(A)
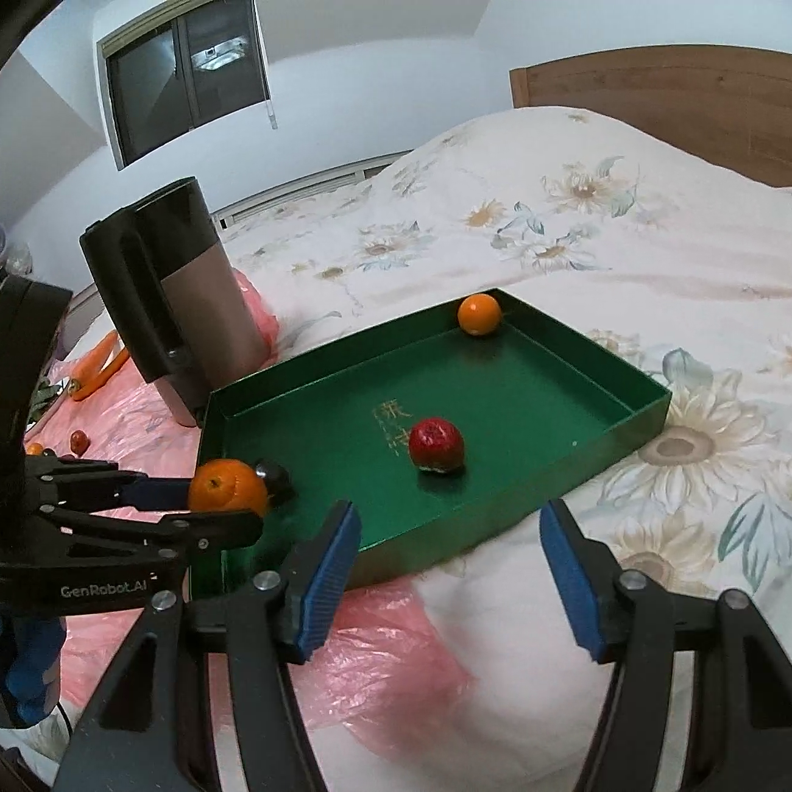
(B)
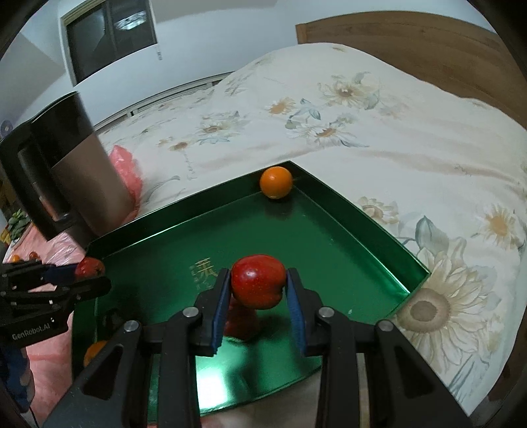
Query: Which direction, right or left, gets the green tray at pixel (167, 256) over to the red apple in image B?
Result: Right.
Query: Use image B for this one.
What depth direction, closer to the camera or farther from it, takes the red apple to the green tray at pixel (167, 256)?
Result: Farther.
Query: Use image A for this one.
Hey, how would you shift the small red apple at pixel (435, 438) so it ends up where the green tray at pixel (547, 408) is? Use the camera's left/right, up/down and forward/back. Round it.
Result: Right: 3in; up: 1in; forward: 2in.
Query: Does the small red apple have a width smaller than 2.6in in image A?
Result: Yes.
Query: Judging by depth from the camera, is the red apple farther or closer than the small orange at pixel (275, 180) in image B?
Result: Closer.
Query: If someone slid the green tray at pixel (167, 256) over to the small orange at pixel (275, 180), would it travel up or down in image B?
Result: Up.
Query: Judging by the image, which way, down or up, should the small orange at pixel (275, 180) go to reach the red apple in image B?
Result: Down.
